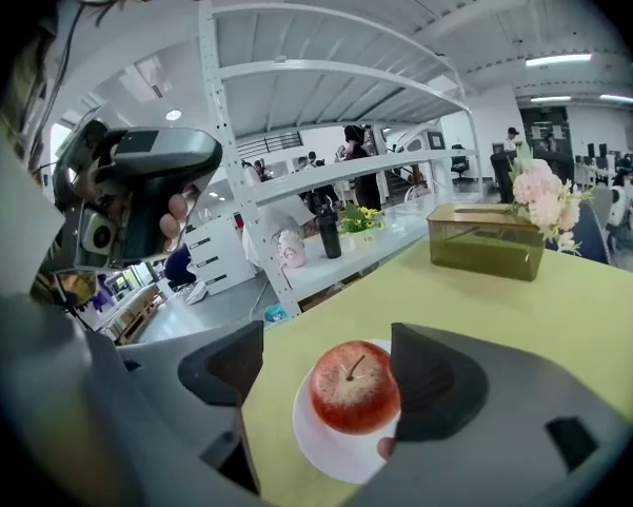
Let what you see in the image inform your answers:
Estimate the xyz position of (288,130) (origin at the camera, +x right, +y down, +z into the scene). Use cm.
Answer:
(-20.5, -84.3, 91.8)

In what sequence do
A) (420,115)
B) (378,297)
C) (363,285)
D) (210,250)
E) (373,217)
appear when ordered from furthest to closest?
(210,250) > (420,115) > (373,217) > (363,285) > (378,297)

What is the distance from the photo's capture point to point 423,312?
0.672ft

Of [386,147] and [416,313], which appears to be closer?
[416,313]

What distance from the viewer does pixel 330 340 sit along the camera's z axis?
0.732 ft

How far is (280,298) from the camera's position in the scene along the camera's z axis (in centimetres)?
55.4

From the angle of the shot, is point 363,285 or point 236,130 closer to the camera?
point 363,285

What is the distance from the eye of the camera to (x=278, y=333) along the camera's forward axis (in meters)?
0.27

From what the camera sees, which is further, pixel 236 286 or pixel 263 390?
pixel 236 286

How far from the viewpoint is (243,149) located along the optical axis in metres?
5.49

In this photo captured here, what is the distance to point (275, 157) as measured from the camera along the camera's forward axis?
597.6 cm

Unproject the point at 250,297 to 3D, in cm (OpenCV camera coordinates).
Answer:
(-63.3, 42.3, 144.1)

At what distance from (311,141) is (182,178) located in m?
7.88

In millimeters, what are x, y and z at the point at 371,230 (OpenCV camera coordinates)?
(247, -105, 689)

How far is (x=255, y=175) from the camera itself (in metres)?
2.13

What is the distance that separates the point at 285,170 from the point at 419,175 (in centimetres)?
519.1

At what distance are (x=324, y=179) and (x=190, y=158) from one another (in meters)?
0.46

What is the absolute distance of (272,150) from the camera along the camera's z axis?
5.86 meters

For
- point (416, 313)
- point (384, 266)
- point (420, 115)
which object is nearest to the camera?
point (416, 313)

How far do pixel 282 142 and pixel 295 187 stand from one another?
7214 mm

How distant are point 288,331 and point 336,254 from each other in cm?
47.3

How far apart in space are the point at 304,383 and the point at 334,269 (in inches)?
18.68

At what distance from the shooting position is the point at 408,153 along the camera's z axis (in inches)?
23.72
